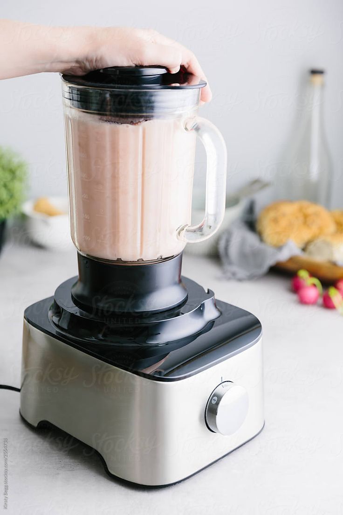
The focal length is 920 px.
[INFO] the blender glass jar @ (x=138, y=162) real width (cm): 19.3
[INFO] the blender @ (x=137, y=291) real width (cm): 22.9
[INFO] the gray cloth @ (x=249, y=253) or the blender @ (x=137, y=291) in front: blender
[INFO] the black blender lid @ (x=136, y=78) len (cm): 14.1
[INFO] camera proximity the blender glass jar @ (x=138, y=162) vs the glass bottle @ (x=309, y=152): blender glass jar
